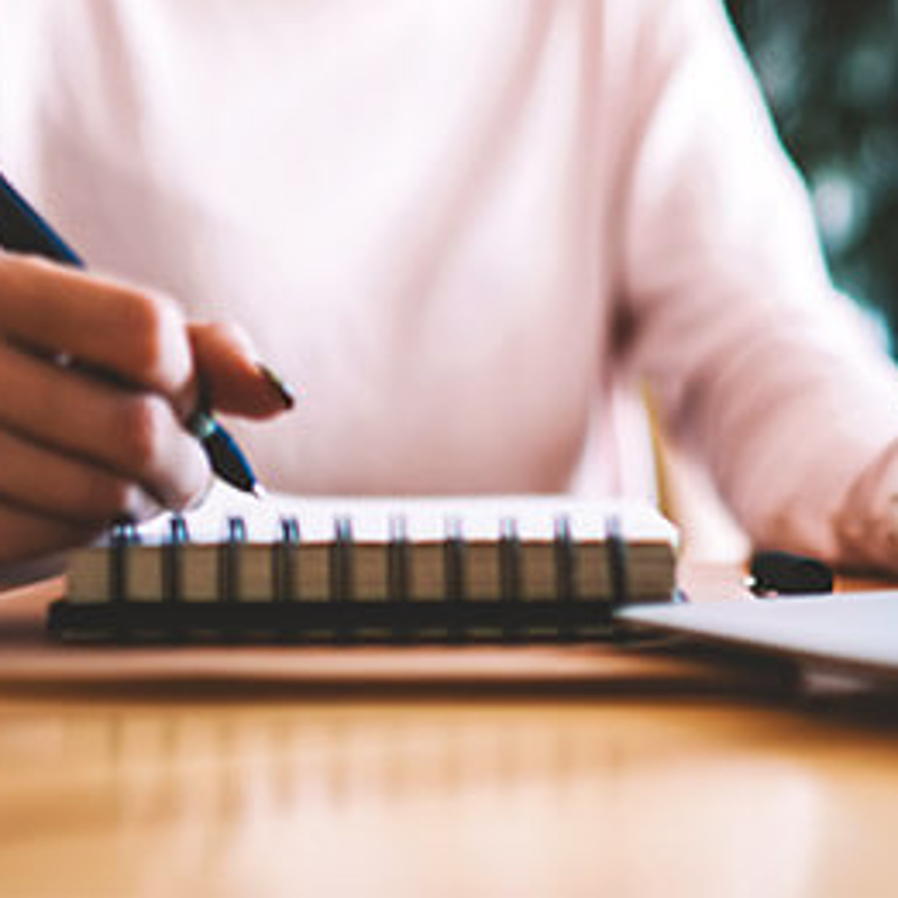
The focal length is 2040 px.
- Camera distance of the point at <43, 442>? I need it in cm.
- 44.9cm
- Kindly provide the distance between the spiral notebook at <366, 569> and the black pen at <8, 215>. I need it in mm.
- 138mm
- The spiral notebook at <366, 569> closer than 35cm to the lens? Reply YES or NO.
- NO
